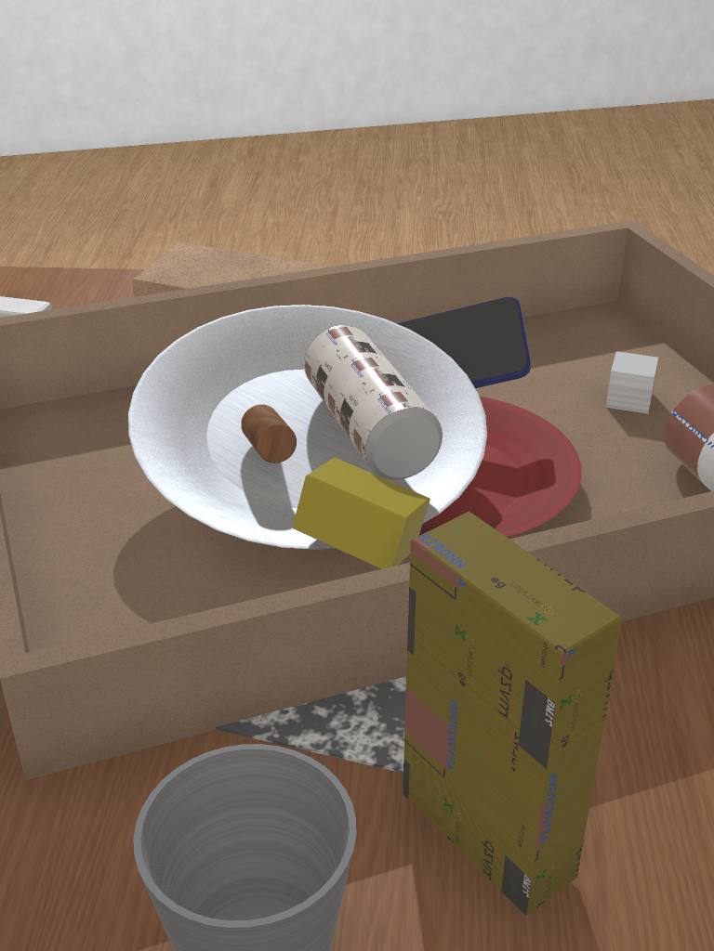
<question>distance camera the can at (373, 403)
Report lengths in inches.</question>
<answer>28.5 inches</answer>
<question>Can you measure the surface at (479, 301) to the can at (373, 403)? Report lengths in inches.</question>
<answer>12.6 inches</answer>
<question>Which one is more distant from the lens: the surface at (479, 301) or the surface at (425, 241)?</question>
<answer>the surface at (425, 241)</answer>
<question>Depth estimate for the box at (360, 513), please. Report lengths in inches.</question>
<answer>26.4 inches</answer>
